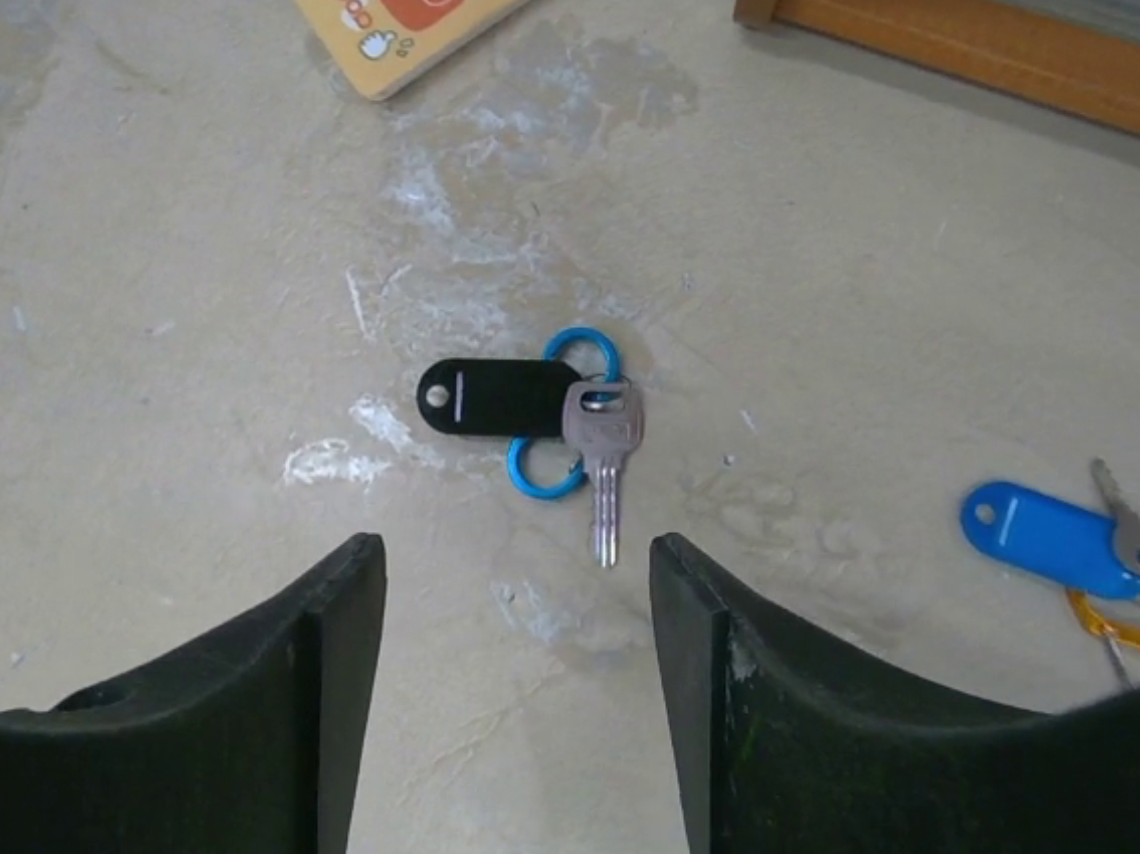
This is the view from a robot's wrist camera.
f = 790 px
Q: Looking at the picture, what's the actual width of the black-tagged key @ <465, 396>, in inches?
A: 0.8 inches
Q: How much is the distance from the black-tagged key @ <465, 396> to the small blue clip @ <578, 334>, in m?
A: 0.038 metres
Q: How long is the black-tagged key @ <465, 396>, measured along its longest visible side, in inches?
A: 1.7 inches
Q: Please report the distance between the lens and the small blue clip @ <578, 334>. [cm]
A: 23.3 centimetres
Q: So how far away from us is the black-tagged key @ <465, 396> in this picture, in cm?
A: 22.6 centimetres
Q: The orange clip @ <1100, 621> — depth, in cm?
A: 21.0 centimetres
